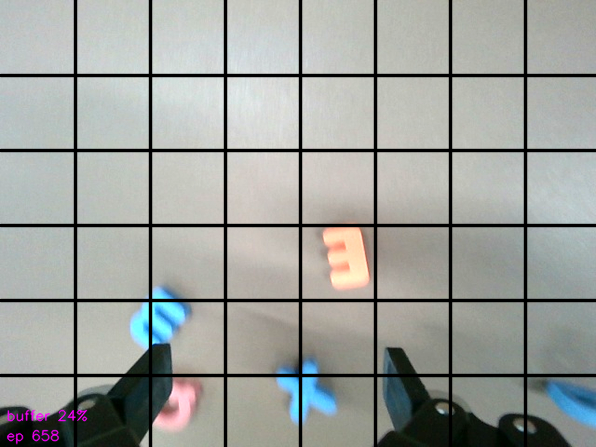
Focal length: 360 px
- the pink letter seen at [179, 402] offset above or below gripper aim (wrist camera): Down: 5.4 cm
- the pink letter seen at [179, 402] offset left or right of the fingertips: Left: 6.7 cm
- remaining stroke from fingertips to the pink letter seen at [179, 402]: 5.8 cm
